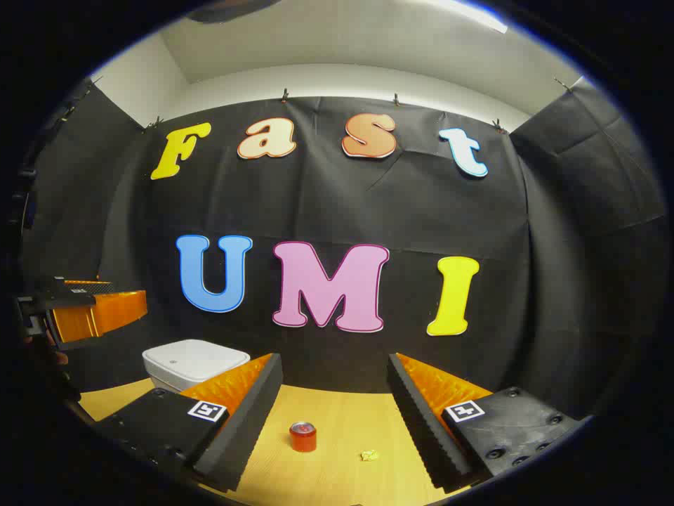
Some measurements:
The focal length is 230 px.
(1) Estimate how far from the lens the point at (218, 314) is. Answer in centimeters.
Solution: 67.5 centimeters
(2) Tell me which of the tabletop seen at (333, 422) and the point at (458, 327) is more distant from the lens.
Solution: the point at (458, 327)
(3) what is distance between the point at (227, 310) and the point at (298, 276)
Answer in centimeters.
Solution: 29.2 centimeters
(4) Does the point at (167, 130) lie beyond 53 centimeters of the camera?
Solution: yes
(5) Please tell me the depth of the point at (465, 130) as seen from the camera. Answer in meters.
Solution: 0.706 meters
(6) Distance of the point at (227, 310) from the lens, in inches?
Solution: 26.5 inches
